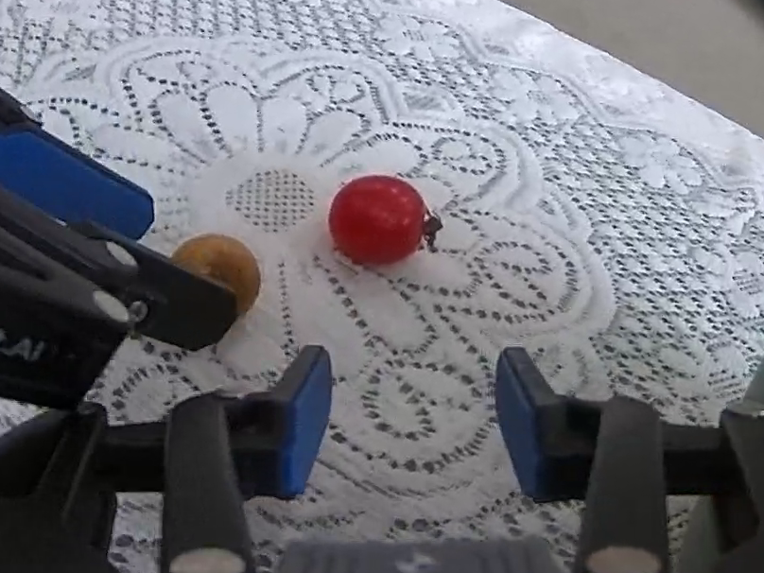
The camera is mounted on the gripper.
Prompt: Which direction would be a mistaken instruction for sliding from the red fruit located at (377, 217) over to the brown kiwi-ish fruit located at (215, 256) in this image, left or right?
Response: right

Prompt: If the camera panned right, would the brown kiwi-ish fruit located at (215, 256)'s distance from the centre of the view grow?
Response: yes

